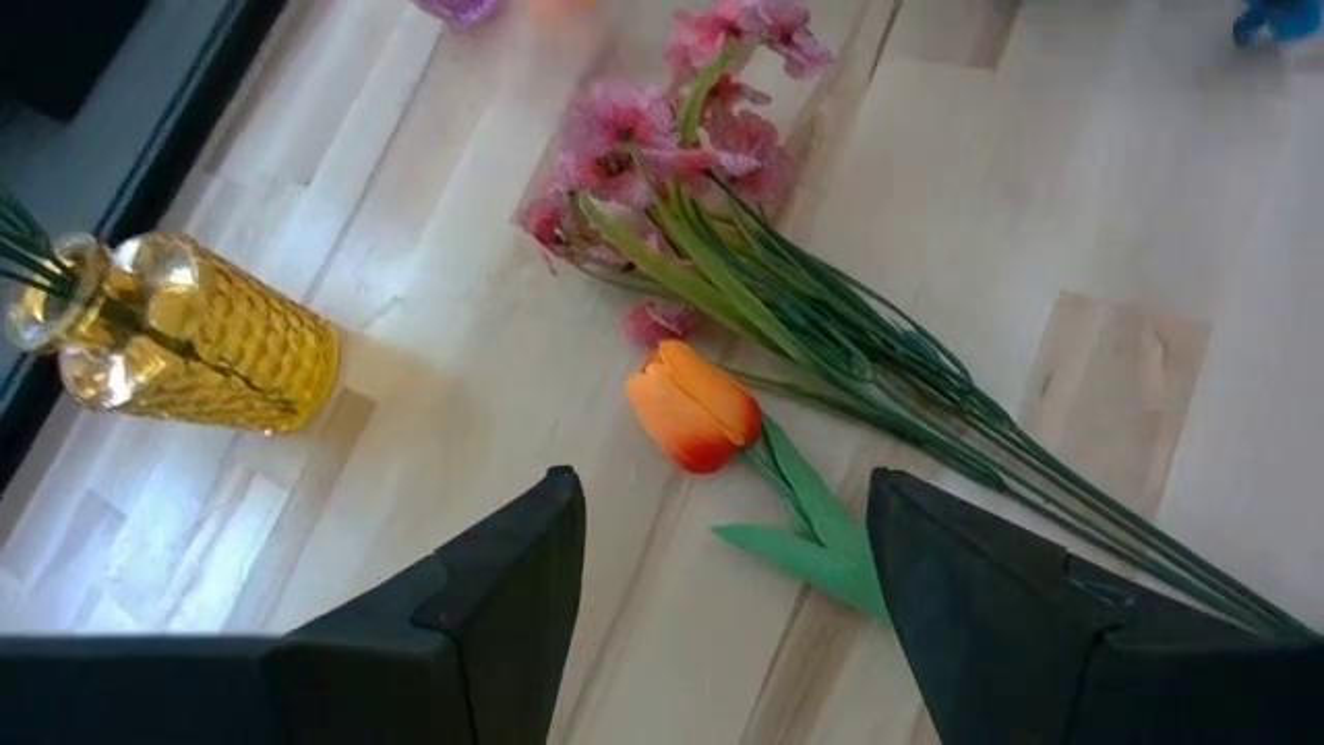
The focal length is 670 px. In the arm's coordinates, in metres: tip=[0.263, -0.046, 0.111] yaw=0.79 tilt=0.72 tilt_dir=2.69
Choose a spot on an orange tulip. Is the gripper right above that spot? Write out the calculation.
Orange tulip: at (694, 408)
Where the gripper would land: (799, 548)
Error right in the image ≈ -0.029 m
Error up in the image ≈ 0.043 m
Image right, in the arm's axes = (cos(yaw), sin(yaw)) = (cos(0.79), sin(0.79)) = (0.704, 0.710)
Image up, in the arm's axes = (-sin(yaw), cos(yaw)) = (-0.710, 0.704)
Move = error right × image right + error up × image up = -0.029 × (0.704, 0.710) + 0.043 × (-0.710, 0.704) = (-0.051, 0.010) m
Goal = tip + move = (0.263, -0.046) + (-0.051, 0.010) = (0.212, -0.036) m
Length of the move = √((-0.051)² + 0.010²) = 0.052 m
Lined up (within 0.02 m)? 0.052 ≥ 0.02, so no
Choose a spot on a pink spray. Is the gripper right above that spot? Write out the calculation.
Pink spray: at (683, 145)
Where the gripper would land: (799, 548)
Error right in the image ≈ -0.021 m
Error up in the image ≈ 0.117 m
Image right, in the arm's axes = (cos(yaw), sin(yaw)) = (cos(0.79), sin(0.79)) = (0.704, 0.710)
Image up, in the arm's axes = (-sin(yaw), cos(yaw)) = (-0.710, 0.704)
Move = error right × image right + error up × image up = -0.021 × (0.704, 0.710) + 0.117 × (-0.710, 0.704) = (-0.098, 0.067) m
Goal = tip + move = (0.263, -0.046) + (-0.098, 0.067) = (0.165, 0.021) m
Length of the move = √((-0.098)² + 0.067²) = 0.119 m
Lined up (within 0.02 m)? 0.119 ≥ 0.02, so no
